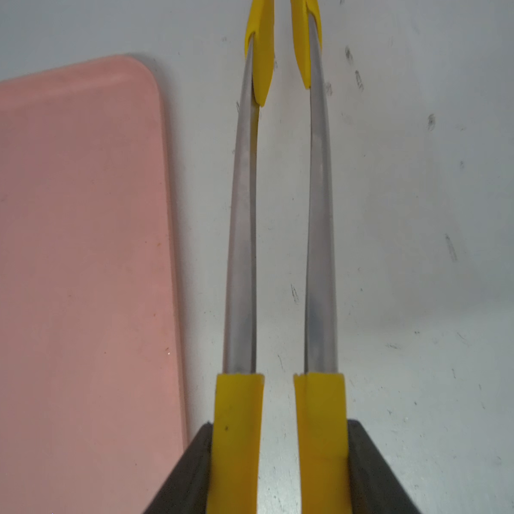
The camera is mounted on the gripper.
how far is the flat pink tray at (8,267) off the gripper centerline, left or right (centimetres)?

18.3 cm to the left

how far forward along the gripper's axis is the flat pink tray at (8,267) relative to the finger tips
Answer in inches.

approx. 4.7 in

